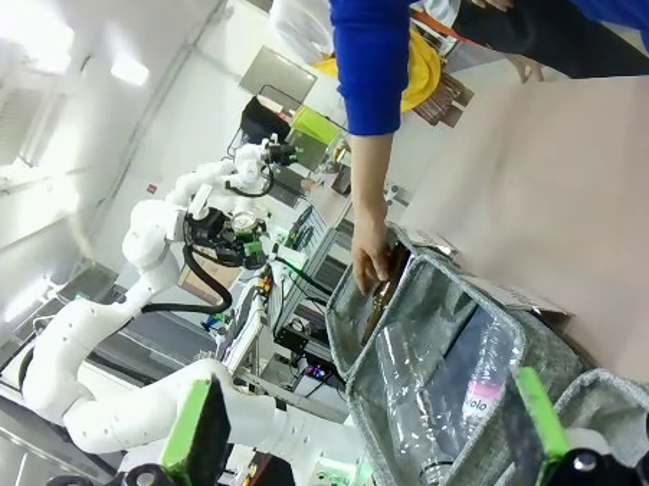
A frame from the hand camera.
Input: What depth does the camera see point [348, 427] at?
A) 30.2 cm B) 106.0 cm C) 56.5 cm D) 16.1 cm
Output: B
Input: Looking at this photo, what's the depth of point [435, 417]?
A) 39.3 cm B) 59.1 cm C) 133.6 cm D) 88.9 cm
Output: B
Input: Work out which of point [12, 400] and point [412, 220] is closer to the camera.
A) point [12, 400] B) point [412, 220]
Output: B
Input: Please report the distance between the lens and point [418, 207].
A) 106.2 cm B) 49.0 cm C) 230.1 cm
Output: A
